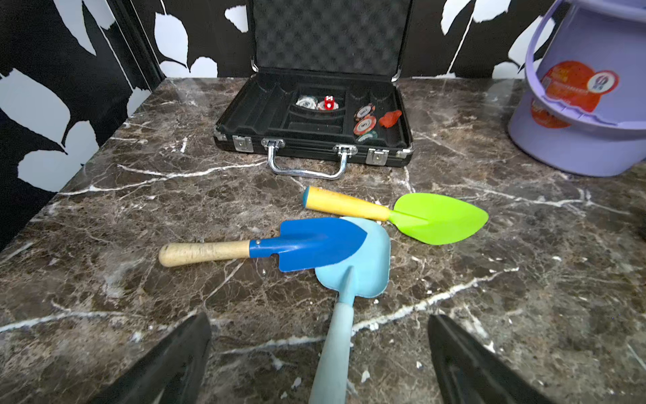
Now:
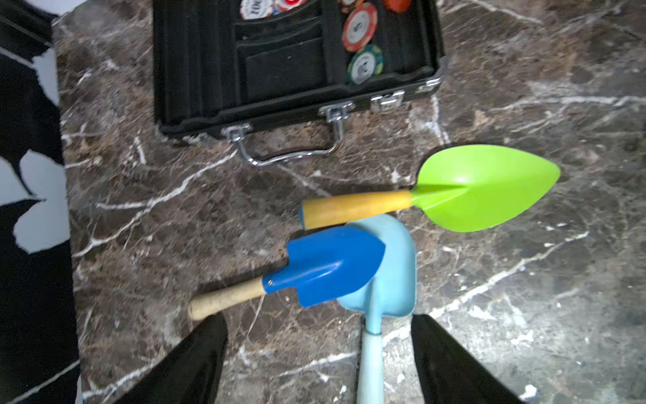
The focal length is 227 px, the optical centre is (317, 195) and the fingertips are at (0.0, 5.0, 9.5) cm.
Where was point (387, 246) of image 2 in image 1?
[367, 238]
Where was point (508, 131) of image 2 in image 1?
[454, 197]
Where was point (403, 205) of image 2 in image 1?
[384, 215]
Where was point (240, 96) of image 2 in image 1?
[281, 131]
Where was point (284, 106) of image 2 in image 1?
[312, 137]
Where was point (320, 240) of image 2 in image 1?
[313, 222]
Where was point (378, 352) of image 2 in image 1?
[349, 326]
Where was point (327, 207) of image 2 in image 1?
[328, 195]
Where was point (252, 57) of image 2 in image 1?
[294, 123]
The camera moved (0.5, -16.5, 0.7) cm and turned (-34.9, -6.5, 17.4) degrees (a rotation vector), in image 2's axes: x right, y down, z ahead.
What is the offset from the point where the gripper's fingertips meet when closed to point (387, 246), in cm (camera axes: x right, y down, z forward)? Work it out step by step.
Same point in image 1: (367, 238)
Lens distortion: small
With the camera's turn undone = (367, 238) rotated by (34.9, 6.5, -17.4) degrees = (391, 69)
Parallax in y = 69 - 246 = -177 px
Pixels from centre = 69 - 195 = -126 px
Depth = (focal length * move down - pixels from centre * move ahead) / parallax = (227 * (-16.5) - (-126) * 0.7) / (-177) = (-3745.5 - (-88.2)) / (-177) = -3657.3 / (-177) = 20.7 cm
Right of the camera ≈ 6.4 cm
Down from the camera ≈ 4.3 cm
From the fingertips = (right, down, depth) - fingertips = (6.4, 4.3, 20.7) - (0.0, 5.0, 9.5) = (6.4, -0.7, 11.2) cm
Would closing now pinch that exact spot? no
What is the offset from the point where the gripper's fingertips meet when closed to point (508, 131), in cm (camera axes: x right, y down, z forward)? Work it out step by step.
Same point in image 1: (454, 197)
Lens distortion: small
With the camera's turn undone = (454, 197) rotated by (34.9, 6.5, -17.4) degrees = (508, -38)
Parallax in y = -38 - 131 = -169 px
Pixels from centre = -38 - 195 = -233 px
Depth = (focal length * move down - pixels from centre * move ahead) / parallax = (227 * (-16.5) - (-233) * 0.7) / (-169) = (-3745.5 - (-163.1)) / (-169) = -3582.4 / (-169) = 21.2 cm
Right of the camera ≈ 18.0 cm
Down from the camera ≈ -5.7 cm
From the fingertips = (right, down, depth) - fingertips = (18.0, -5.7, 21.2) - (0.0, 5.0, 9.5) = (18.0, -10.7, 11.7) cm
Would closing now pinch that exact spot? no
